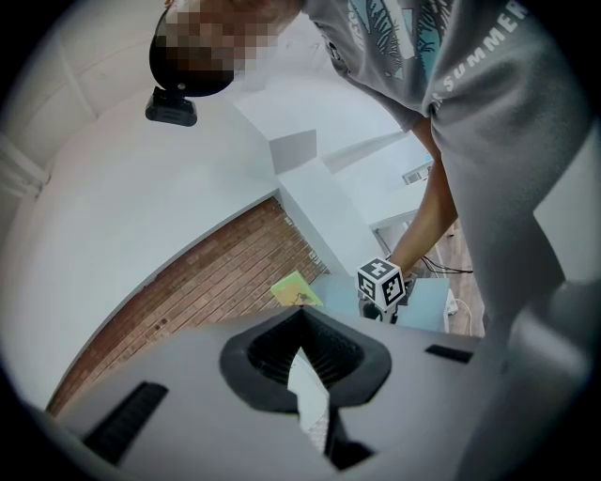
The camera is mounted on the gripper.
Estimate how far from the lens the surface at (x=425, y=301) is.
Approximately 30.9 centimeters
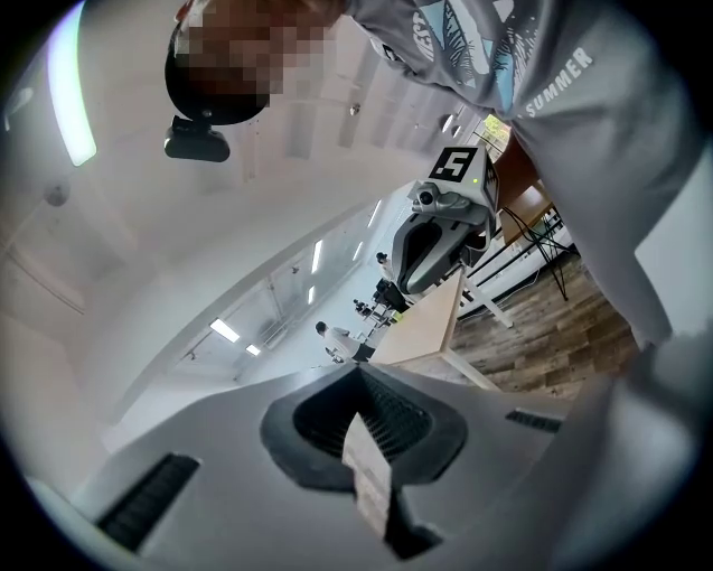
Estimate how far from the lens the surface at (x=343, y=205) is.
Approximately 209.6 centimeters
